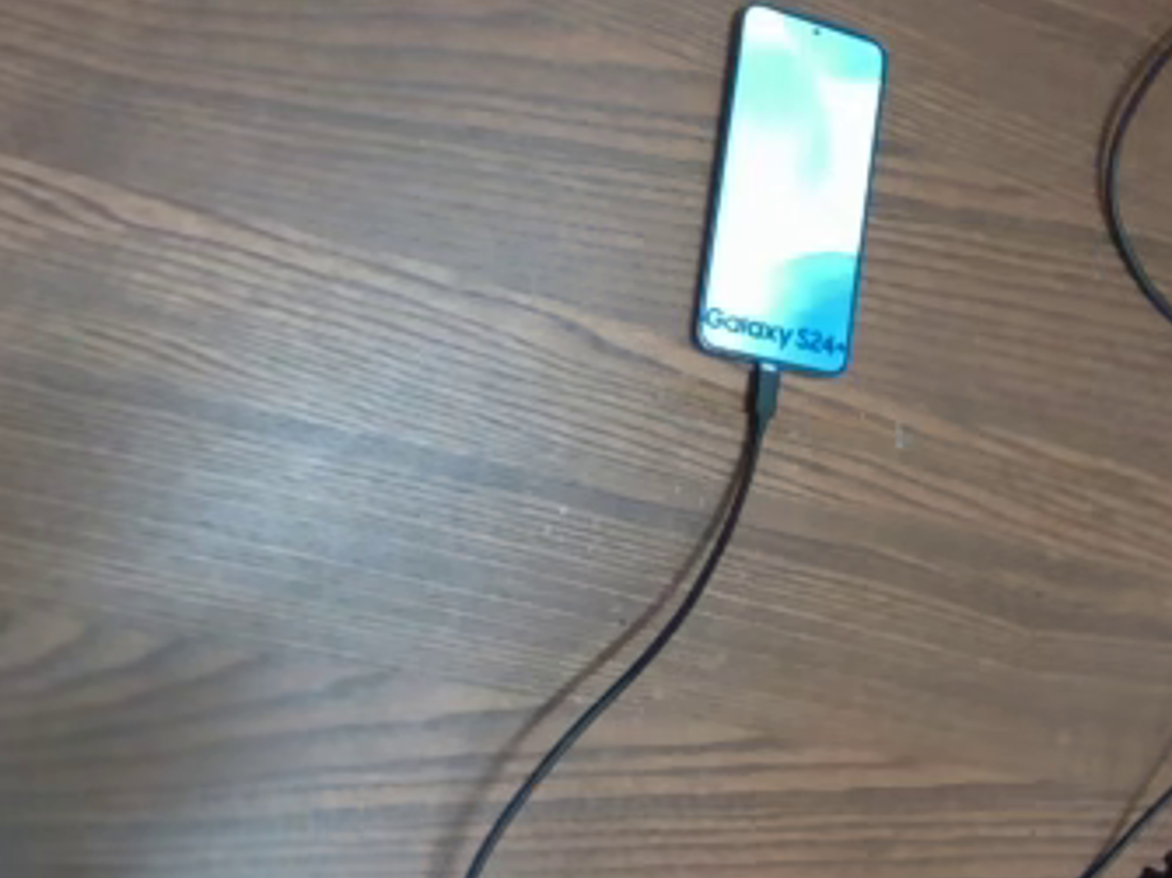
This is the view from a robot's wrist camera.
The length of the phone is what, in meters?
It's about 0.154 m long.
